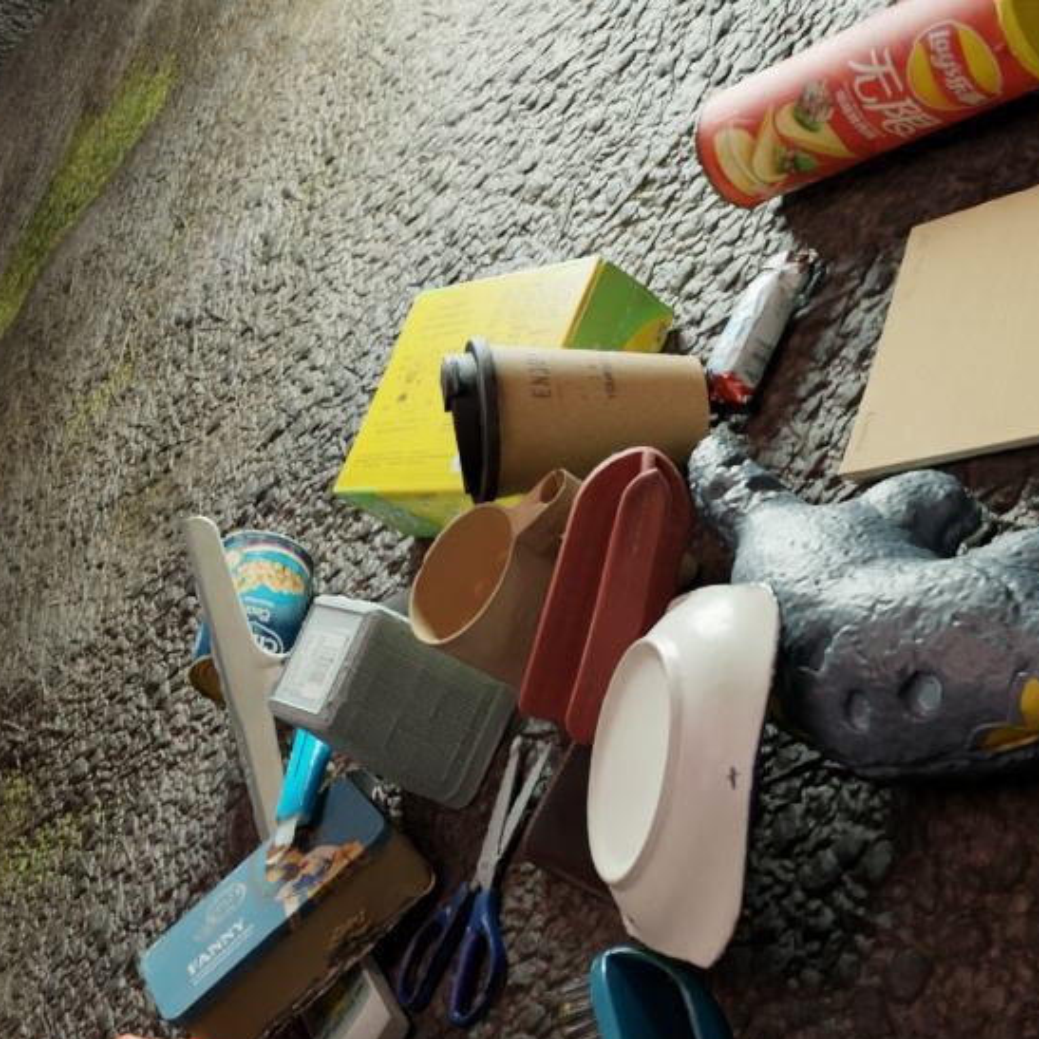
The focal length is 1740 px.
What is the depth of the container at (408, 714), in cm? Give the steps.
Opposite edges: (295, 643), (494, 756)
Real size parallel to the image plane ≈ 13.4 cm
Apparent size = √((494 - 295)² + (756 - 643)²) = 229 px
Depth = focal length · real size / apparent size = 1740 · 13.4 / 229 = 101.8 cm
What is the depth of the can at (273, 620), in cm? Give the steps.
Opposite edges: (268, 531), (220, 705)
Real size parallel to the image plane ≈ 13.0 cm
Apparent size = √((268 - 220)² + (705 - 531)²) = 180 px
Depth = focal length · real size / apparent size = 1740 · 13.0 / 180 = 125.7 cm
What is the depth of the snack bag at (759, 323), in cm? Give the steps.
Opposite edges: (793, 253), (715, 409)
Real size parallel to the image plane ≈ 9.6 cm
Apparent size = √((793 - 715)² + (409 - 253)²) = 174 px
Depth = focal length · real size / apparent size = 1740 · 9.6 / 174 = 96.0 cm
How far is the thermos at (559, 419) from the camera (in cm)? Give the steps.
Opposite edges: (453, 427), (706, 378)
Real size parallel to the image plane ≈ 14.1 cm
Apparent size = √((706 - 453)² + (427 - 378)²) = 258 px
Depth = focal length · real size / apparent size = 1740 · 14.1 / 258 = 95.1 cm
